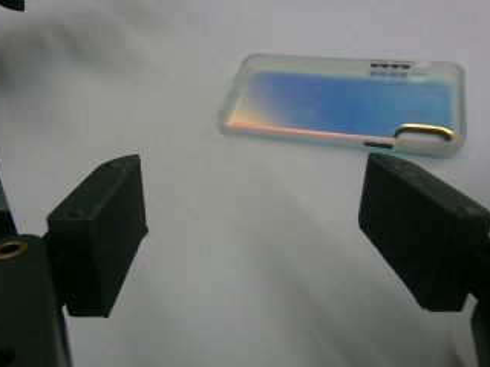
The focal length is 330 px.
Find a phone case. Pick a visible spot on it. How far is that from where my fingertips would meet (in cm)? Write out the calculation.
Where the fingertips would meet: pixel (255, 202), depth: about 11.2 cm
Phone case: pixel (345, 104), depth: about 21.9 cm
Ahead = object depth - fingertip depth = 21.9 - 11.2 = 10.7 cm
Right of the fingertips: about 6.8 cm
Down from the fingertips: about -5.8 cm
Distance = sqrt(ahead^2 + right^2 + down^2) = sqrt(10.7^2 + 6.8^2 + (-5.8)^2) = 13.9 cm
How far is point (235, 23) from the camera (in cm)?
30.5
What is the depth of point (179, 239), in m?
0.188
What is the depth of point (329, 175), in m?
0.191
